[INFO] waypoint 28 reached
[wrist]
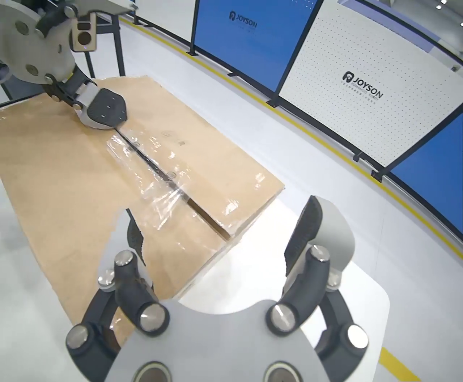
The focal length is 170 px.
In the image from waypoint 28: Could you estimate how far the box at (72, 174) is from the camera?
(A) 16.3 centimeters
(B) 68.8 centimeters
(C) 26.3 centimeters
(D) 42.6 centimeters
(A) 16.3 centimeters
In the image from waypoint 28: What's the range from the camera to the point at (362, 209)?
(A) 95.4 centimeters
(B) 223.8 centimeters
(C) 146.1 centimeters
(C) 146.1 centimeters
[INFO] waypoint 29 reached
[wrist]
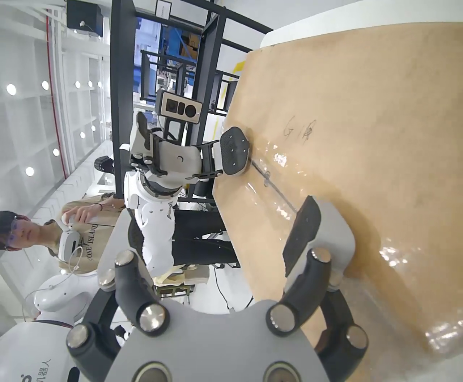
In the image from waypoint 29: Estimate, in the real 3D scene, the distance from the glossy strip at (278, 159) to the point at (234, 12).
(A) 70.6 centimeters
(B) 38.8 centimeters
(A) 70.6 centimeters
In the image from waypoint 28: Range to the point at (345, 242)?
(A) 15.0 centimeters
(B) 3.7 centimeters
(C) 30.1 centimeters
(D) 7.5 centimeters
(D) 7.5 centimeters
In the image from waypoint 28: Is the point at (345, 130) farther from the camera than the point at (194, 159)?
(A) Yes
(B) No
(A) Yes
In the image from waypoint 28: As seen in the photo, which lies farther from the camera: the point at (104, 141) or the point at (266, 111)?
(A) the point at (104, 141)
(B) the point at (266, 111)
(B) the point at (266, 111)
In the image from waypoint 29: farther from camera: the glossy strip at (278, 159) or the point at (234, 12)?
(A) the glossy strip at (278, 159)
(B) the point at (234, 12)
(B) the point at (234, 12)
